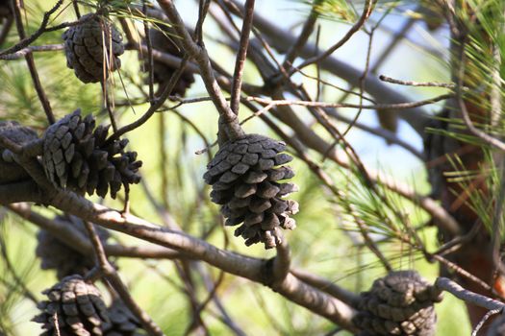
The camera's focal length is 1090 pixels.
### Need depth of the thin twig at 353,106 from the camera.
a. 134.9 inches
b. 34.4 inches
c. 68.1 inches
b

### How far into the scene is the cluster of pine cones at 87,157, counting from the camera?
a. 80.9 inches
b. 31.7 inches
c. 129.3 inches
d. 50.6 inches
b

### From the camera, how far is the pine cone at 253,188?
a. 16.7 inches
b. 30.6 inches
b

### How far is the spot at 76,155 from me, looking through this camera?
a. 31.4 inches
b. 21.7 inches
a

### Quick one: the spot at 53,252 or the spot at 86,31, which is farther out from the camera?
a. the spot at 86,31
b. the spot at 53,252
b

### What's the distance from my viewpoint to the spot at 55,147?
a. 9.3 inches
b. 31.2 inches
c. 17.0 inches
b

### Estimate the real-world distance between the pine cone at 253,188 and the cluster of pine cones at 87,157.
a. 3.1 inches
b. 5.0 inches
b

